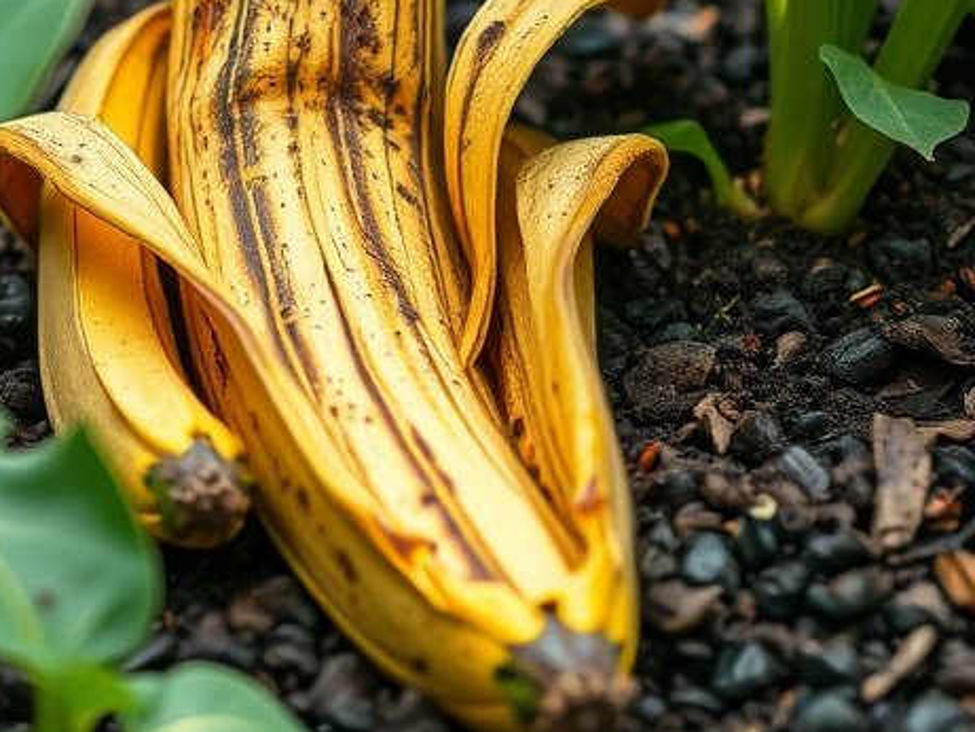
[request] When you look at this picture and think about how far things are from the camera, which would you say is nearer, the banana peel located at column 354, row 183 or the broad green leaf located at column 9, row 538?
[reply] broad green leaf
